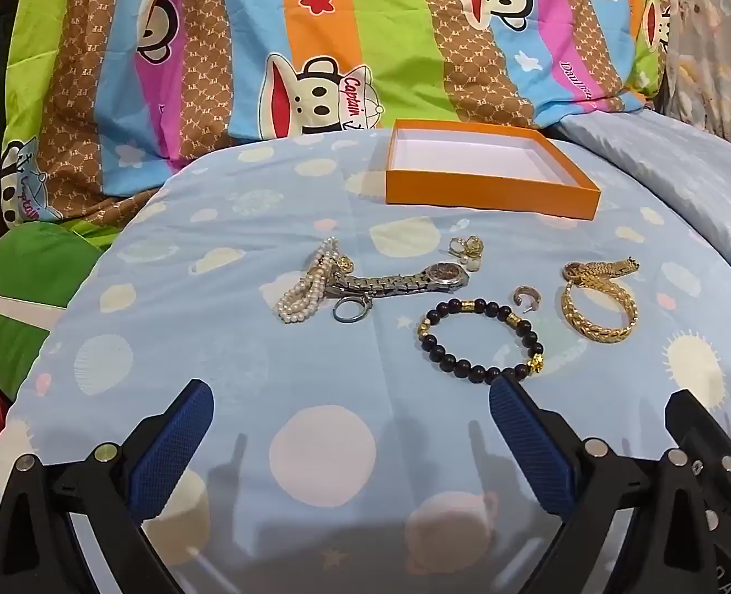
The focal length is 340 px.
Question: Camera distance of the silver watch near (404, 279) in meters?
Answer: 0.214 m

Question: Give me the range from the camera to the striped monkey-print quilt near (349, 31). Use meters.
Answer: 0.472 m

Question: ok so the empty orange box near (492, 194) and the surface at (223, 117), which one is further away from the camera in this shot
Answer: the surface at (223, 117)

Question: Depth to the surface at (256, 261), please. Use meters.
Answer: 0.238 m

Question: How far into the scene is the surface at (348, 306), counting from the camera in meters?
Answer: 0.203 m

